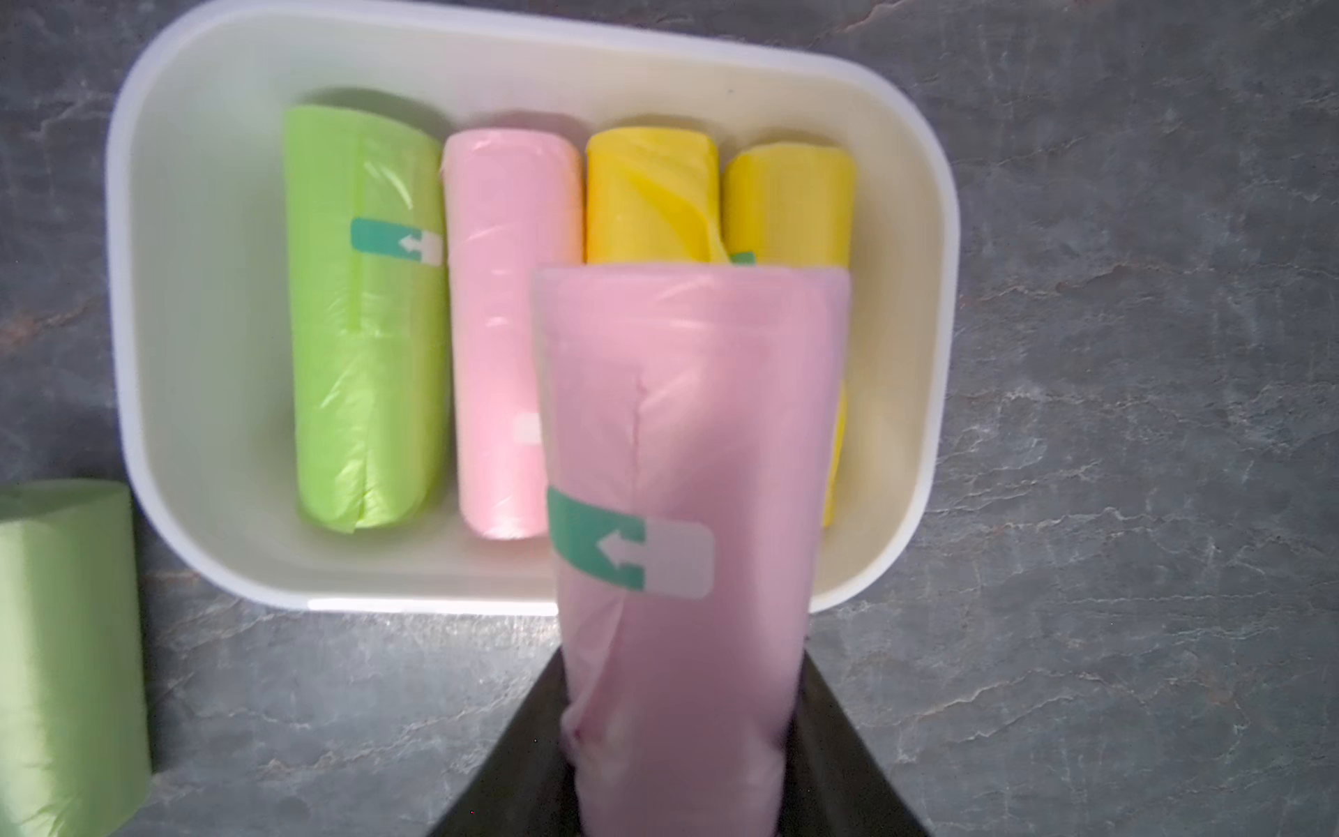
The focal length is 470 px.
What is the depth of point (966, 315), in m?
0.222
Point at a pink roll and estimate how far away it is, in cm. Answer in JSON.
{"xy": [509, 172], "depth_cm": 15.4}
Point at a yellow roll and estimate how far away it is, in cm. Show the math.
Position in the image: (653, 181)
Endpoints: (587, 195), (719, 194)
Apparent size = √((719 − 587)² + (195 − 194)²) = 132 px
True size ≈ 4.5 cm
Distance from the camera = focal length × true size ÷ apparent size = 470 × 4.5 ÷ 132 = 16.0 cm
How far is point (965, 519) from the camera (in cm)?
23.2
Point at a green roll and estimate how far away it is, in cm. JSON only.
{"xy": [360, 164], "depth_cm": 14.8}
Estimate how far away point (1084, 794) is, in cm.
25.7
